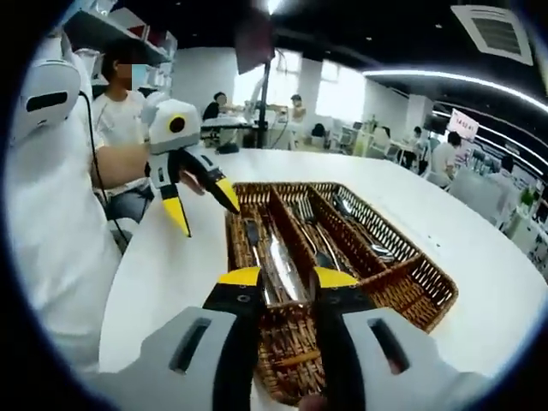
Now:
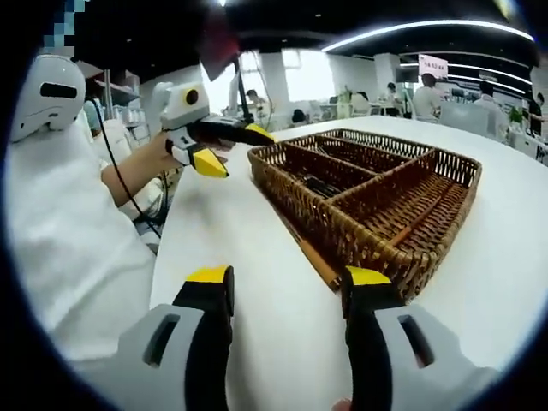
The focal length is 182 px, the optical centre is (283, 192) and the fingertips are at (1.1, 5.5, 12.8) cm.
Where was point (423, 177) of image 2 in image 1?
[392, 282]
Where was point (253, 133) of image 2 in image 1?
[219, 191]
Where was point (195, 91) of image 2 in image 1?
[182, 118]
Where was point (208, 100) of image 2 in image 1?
[197, 127]
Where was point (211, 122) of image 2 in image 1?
[193, 156]
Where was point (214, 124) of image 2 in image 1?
[194, 161]
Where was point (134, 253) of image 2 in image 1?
[102, 259]
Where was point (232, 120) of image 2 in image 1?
[212, 161]
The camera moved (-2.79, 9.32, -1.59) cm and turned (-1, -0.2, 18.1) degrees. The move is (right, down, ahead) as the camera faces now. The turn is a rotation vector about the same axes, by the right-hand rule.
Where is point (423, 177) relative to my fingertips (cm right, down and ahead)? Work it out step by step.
Match in image 1: (392, 282)
Lens distortion: too large to triangulate
Depth by eye ≈ 22.0 cm
Right of the camera ≈ 21.5 cm
Down from the camera ≈ -2.3 cm
From the fingertips = (right, down, depth) - fingertips = (21.5, -2.3, 22.0) - (1.1, 5.5, 12.8) = (20.4, -7.8, 9.2) cm
Between the fingers? no
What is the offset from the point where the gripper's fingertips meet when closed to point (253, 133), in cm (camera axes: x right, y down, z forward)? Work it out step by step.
Match in image 1: (219, 191)
Lens distortion: small
With the camera's turn undone = (219, 191) rotated by (1, 0.2, -18.1) degrees = (222, 208)
Parallax in y = 208 - 133 = 75 px
Pixels from centre = 208 - 192 = 16 px
Depth = (focal length × move down - pixels from centre × move ahead) / parallax = (182 × 9.32 - 16 × (-1.59)) / 75 = (1696.24 - (-25.44)) / 75 = 1721.68 / 75 = 23.0 cm
Right of the camera ≈ -4.1 cm
Down from the camera ≈ -7.9 cm
From the fingertips = (right, down, depth) - fingertips = (-4.1, -7.9, 23.0) - (1.1, 5.5, 12.8) = (-5.2, -13.4, 10.2) cm
Between the fingers? no
